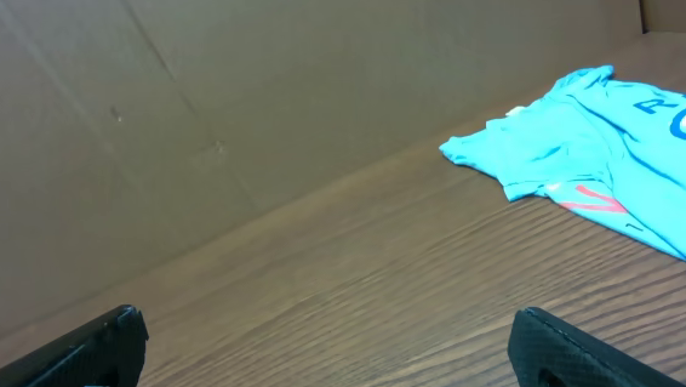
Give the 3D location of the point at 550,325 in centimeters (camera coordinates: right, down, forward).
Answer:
(4.3, 2.7, 8.3)

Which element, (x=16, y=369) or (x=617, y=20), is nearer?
(x=16, y=369)

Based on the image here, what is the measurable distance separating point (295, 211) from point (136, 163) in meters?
0.25

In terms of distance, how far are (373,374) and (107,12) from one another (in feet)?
1.76

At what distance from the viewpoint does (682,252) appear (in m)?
0.28

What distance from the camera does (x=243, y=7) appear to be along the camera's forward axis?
517 millimetres

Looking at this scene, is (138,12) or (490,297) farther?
(138,12)

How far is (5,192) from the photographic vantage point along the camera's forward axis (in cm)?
57.1

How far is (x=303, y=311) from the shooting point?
0.40 metres

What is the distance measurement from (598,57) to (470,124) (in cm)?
22.8

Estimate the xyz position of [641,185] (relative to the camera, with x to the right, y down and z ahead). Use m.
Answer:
(0.256, -0.007, 0.344)

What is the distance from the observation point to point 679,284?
267mm

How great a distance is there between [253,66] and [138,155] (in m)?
0.22

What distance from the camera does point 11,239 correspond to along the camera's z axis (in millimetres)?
604

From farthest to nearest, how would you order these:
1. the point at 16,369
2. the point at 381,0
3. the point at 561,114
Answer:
1. the point at 381,0
2. the point at 561,114
3. the point at 16,369

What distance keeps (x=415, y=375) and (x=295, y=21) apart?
45.9 cm

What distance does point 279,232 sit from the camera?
0.57 meters

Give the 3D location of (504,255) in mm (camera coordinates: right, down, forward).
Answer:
(142, 54, 352)

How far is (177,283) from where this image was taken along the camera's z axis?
0.57 metres

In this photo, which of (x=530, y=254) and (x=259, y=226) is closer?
(x=530, y=254)

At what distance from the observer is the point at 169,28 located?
1.684 feet

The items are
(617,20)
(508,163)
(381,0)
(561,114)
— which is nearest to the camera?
(508,163)

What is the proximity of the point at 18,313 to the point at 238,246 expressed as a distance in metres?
0.43
